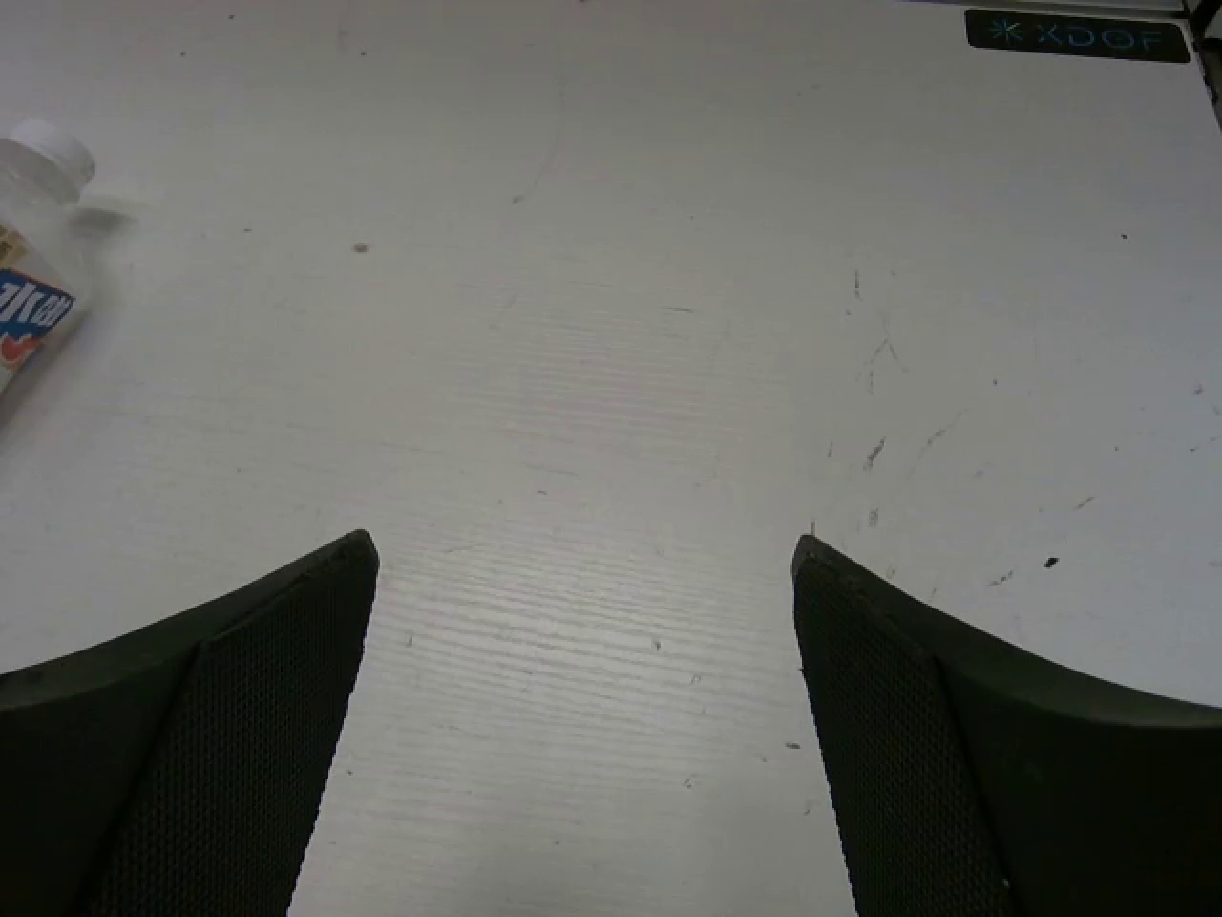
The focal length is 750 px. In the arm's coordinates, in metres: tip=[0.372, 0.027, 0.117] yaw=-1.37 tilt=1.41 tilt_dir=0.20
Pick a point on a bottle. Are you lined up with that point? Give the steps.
Bottle: at (44, 161)
Where the gripper would land, going straight down: (600, 682)
Error right in the image ≈ -0.230 m
Error up in the image ≈ 0.201 m
Image right, in the arm's axes = (cos(yaw), sin(yaw)) = (cos(-1.37), sin(-1.37)) = (0.199, -0.980)
Image up, in the arm's axes = (-sin(yaw), cos(yaw)) = (0.980, 0.199)
Move = error right × image right + error up × image up = -0.230 × (0.199, -0.980) + 0.201 × (0.980, 0.199) = (0.151, 0.265) m
New position = tip + move = (0.372, 0.027) + (0.151, 0.265) = (0.523, 0.292) m
Length of the move = √(0.151² + 0.265²) = 0.305 m
Lined up (within 0.02 m)? 0.305 ≥ 0.02, so no
